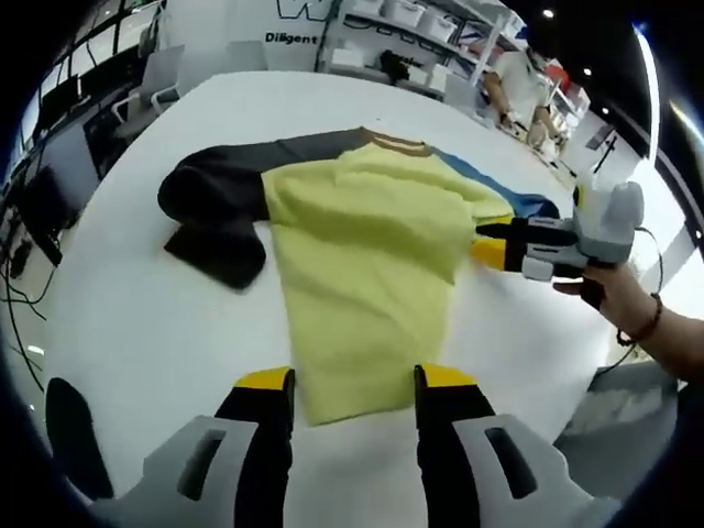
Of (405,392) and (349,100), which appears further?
(349,100)

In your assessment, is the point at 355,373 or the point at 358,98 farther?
the point at 358,98

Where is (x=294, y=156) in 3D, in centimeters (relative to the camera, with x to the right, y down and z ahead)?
(-7.4, -12.5, 24.7)

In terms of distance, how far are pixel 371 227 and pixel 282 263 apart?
2.91 inches

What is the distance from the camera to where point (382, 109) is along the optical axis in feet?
1.586

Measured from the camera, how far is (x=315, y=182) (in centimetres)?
18.6

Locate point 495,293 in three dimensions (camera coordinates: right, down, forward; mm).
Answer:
(139, 30, 205)

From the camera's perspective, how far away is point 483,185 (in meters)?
0.306

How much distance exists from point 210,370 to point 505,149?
102.8 cm

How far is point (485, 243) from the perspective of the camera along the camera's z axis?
21.1 cm

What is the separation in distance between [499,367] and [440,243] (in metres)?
0.121

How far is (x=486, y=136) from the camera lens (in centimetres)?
70.8

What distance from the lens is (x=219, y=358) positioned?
0.116 m

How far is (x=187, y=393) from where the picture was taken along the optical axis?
0.312ft

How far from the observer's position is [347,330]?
0.146 meters

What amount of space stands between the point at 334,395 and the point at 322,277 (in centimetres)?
8.1

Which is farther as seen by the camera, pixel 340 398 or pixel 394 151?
pixel 394 151
